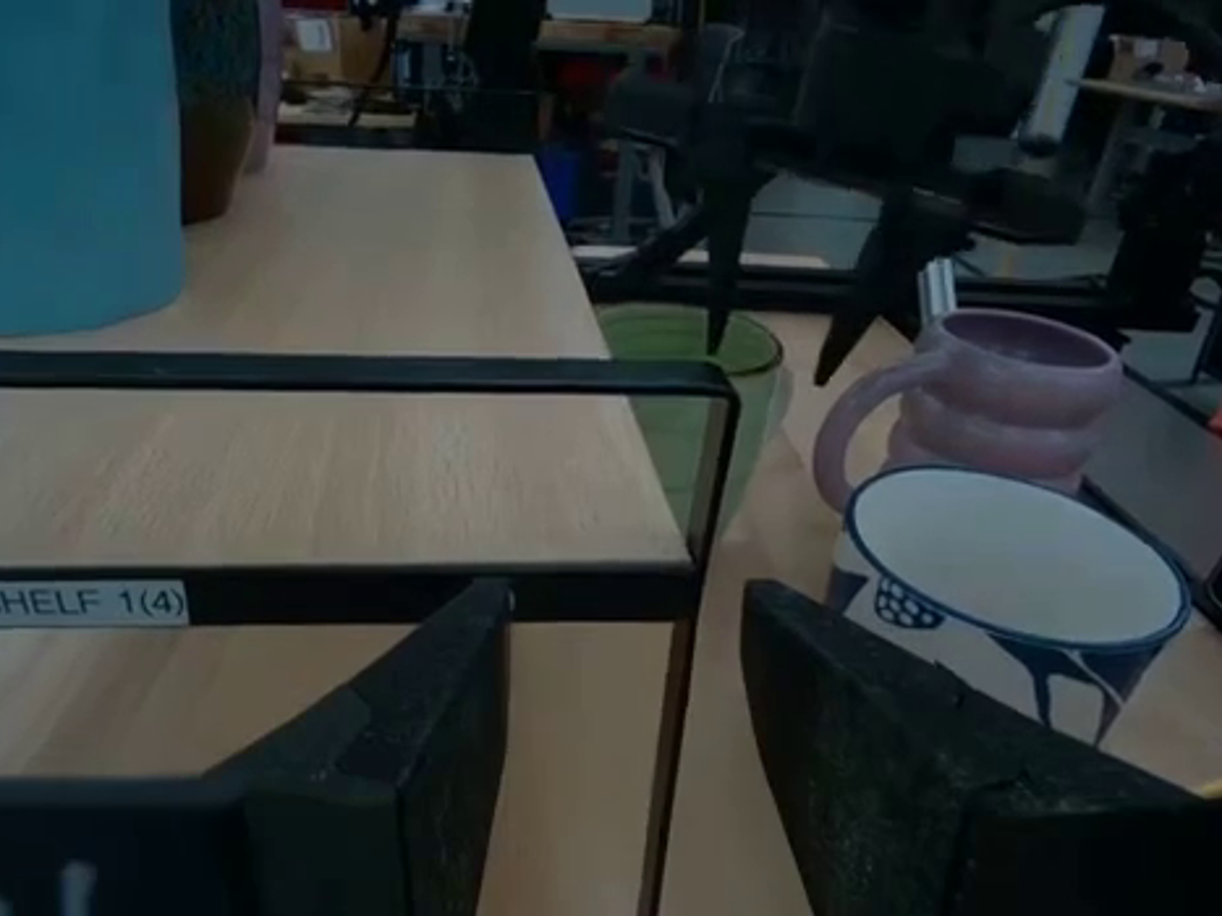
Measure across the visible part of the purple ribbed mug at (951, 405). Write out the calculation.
Physical span: about 12.2 cm
Edges: (828, 415), (1118, 392)
Apparent span = sqrt((1118 - 828)^2 + (415 - 392)^2) = 291 px
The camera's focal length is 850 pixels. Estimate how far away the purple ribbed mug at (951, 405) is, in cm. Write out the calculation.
Depth = focal length * physical span / apparent span = 850 * 12.2 / 291 = 35.6 cm
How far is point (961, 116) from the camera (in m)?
0.267
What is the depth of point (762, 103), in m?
0.318
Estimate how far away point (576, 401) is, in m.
0.197
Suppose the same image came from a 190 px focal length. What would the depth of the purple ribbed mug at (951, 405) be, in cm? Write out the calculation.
Depth = focal length * physical span / apparent span = 190 * 12.2 / 291 = 8.0 cm
